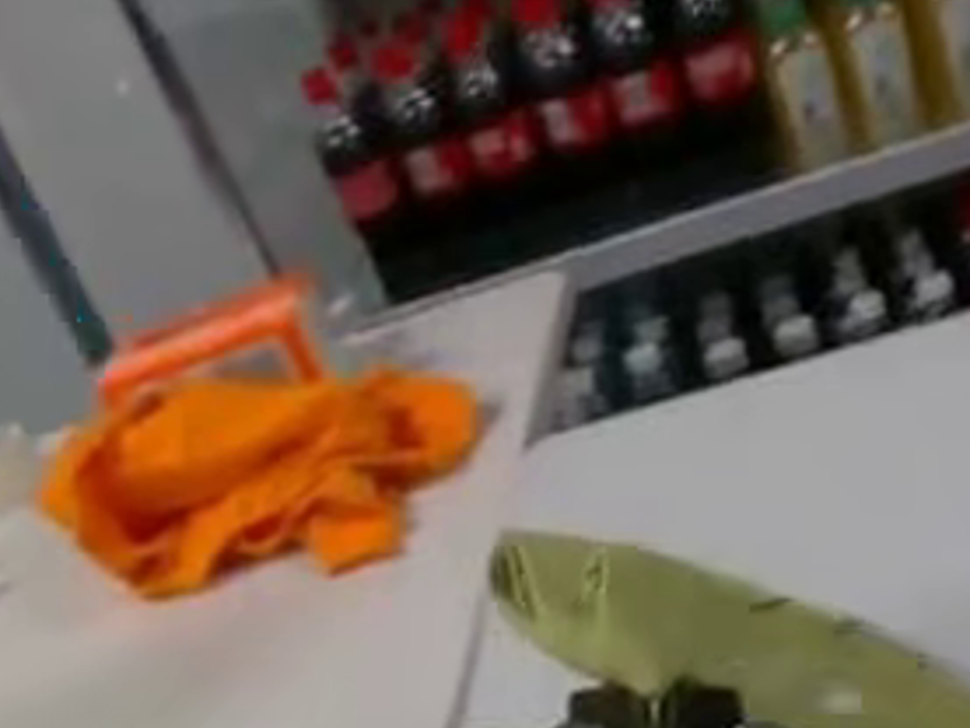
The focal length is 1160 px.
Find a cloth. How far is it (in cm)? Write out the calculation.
Location: (225, 470)
Edges: (44, 508), (470, 446)
Size in pixels = sqrt((470 - 44)^2 + (508 - 446)^2) = 430 px
Actual size: about 24.7 cm
Depth = focal length * actual size / size in pixels = 1160 * 24.7 / 430 = 66.6 cm
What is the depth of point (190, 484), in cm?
66.3
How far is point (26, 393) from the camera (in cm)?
187.2
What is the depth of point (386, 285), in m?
1.159
